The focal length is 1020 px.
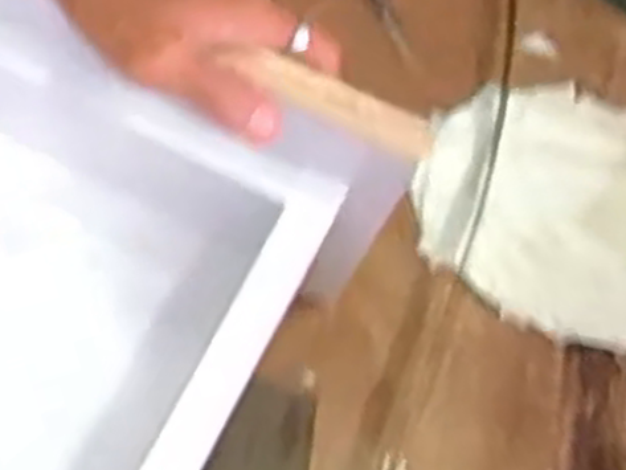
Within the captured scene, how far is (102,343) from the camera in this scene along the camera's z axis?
0.538m

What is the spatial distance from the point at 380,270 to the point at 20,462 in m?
0.254

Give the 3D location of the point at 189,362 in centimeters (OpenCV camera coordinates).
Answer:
(-6.5, 6.6, 53.2)

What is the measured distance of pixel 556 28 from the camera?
798mm

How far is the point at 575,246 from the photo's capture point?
0.690 m

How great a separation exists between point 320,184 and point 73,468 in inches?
7.59

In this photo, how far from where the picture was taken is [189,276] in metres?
0.546

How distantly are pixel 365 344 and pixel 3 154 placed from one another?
0.241 m

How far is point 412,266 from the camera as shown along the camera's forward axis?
2.165ft

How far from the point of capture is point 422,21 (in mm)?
787

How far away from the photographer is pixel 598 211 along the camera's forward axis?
706 millimetres

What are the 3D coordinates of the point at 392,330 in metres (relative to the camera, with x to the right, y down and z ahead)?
(0.043, 0.057, 0.634)

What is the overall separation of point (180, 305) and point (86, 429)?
0.271 ft

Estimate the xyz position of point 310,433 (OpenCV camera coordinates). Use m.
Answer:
(-0.004, 0.112, 0.590)

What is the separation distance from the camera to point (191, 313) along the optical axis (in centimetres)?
54.1

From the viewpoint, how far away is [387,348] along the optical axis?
0.627 meters
